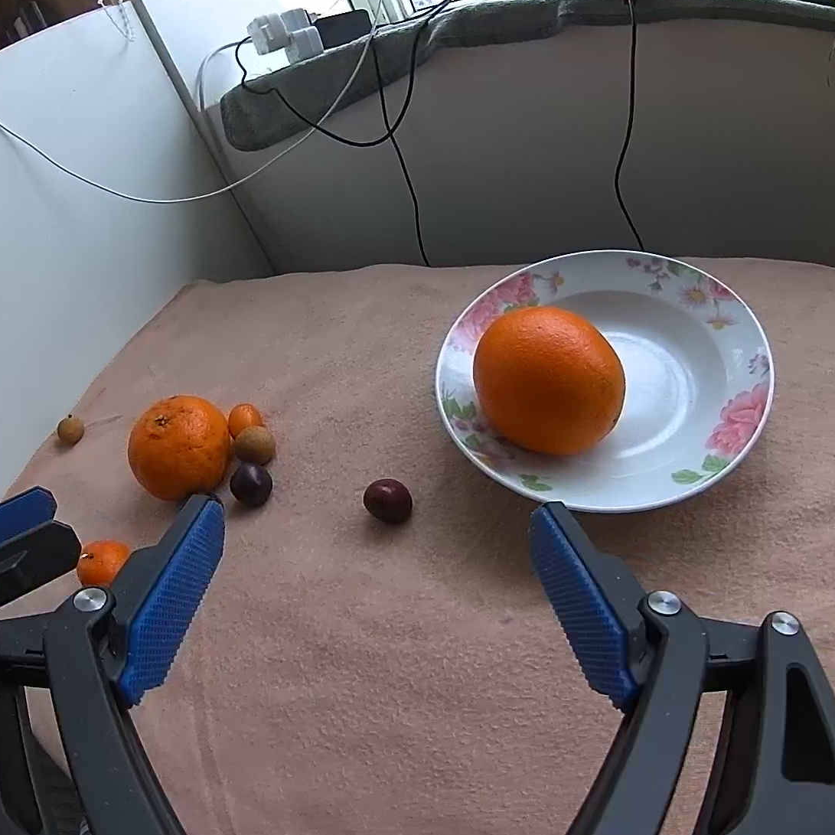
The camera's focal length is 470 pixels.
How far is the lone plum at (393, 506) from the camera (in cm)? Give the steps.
Physical size: about 2.6 cm
Endpoints: (370, 483), (407, 520)
Size in the image = sqrt((407 - 370)^2 + (520 - 483)^2) = 52 px
Distance from the camera = focal length * physical size / size in the image = 470 * 2.6 / 52 = 23.5 cm
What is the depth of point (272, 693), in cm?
17.7
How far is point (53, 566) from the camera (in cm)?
12.7
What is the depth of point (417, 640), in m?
0.178
